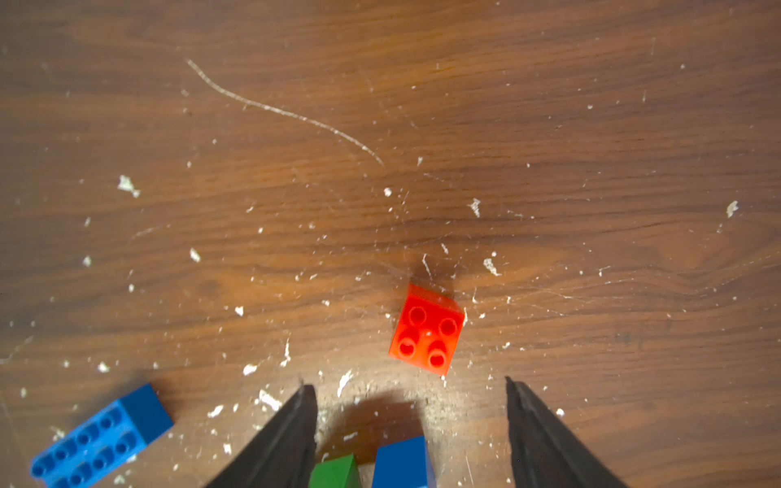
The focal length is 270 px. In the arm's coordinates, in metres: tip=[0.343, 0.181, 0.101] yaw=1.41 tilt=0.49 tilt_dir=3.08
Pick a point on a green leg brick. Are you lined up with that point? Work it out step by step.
Green leg brick: pixel (340, 471)
Spot straight below the gripper: (408, 357)
Error right in the image ~ -0.042 m
Error up in the image ~ -0.076 m
Image right, in the arm's axes = (cos(yaw), sin(yaw)) = (cos(1.41), sin(1.41)) = (0.160, 0.987)
Image up, in the arm's axes = (-sin(yaw), cos(yaw)) = (-0.987, 0.160)
Move = error right * image right + error up * image up = -0.042 * (0.160, 0.987) + (-0.076) * (-0.987, 0.160) = (0.068, -0.054) m
New position = tip + move = (0.343, 0.181) + (0.068, -0.054) = (0.411, 0.127) m
Distance to move = sqrt(0.068**2 + (-0.054)**2) = 0.087 m
Lined up (within 0.02 m)? 0.087 >= 0.02, so no
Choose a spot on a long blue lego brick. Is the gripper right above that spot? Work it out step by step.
Long blue lego brick: pixel (134, 421)
Spot straight below the gripper: (408, 357)
Error right in the image ~ -0.164 m
Error up in the image ~ -0.046 m
Image right, in the arm's axes = (cos(yaw), sin(yaw)) = (cos(1.41), sin(1.41)) = (0.160, 0.987)
Image up, in the arm's axes = (-sin(yaw), cos(yaw)) = (-0.987, 0.160)
Move = error right * image right + error up * image up = -0.164 * (0.160, 0.987) + (-0.046) * (-0.987, 0.160) = (0.019, -0.169) m
New position = tip + move = (0.343, 0.181) + (0.019, -0.169) = (0.362, 0.012) m
Distance to move = sqrt(0.019**2 + (-0.169)**2) = 0.170 m
Lined up (within 0.02 m)? 0.170 >= 0.02, so no
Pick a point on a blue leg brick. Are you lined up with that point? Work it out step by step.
Blue leg brick: pixel (402, 468)
Spot straight below the gripper: (408, 357)
Error right in the image ~ -0.003 m
Error up in the image ~ -0.067 m
Image right, in the arm's axes = (cos(yaw), sin(yaw)) = (cos(1.41), sin(1.41)) = (0.160, 0.987)
Image up, in the arm's axes = (-sin(yaw), cos(yaw)) = (-0.987, 0.160)
Move = error right * image right + error up * image up = -0.003 * (0.160, 0.987) + (-0.067) * (-0.987, 0.160) = (0.066, -0.014) m
New position = tip + move = (0.343, 0.181) + (0.066, -0.014) = (0.409, 0.167) m
Distance to move = sqrt(0.066**2 + (-0.014)**2) = 0.067 m
Lined up (within 0.02 m)? 0.067 >= 0.02, so no
